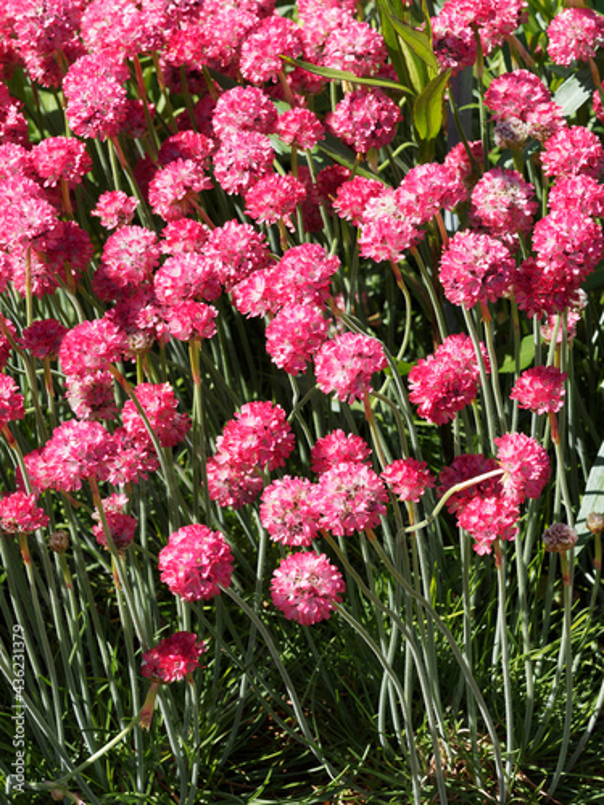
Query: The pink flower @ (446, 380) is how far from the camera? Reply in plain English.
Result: From the viewpoint of this photo, the pink flower @ (446, 380) is 434mm away.
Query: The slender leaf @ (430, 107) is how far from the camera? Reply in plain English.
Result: From the viewpoint of this photo, the slender leaf @ (430, 107) is 555mm away.
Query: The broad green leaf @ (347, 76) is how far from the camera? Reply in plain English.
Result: From the viewpoint of this photo, the broad green leaf @ (347, 76) is 516mm away.
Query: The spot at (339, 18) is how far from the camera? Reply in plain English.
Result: From the viewpoint of this photo, the spot at (339, 18) is 540mm away.
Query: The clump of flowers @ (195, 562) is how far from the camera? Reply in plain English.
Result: From the viewpoint of this photo, the clump of flowers @ (195, 562) is 405mm away.
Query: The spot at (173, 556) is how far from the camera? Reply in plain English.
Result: From the viewpoint of this photo, the spot at (173, 556) is 407mm away.
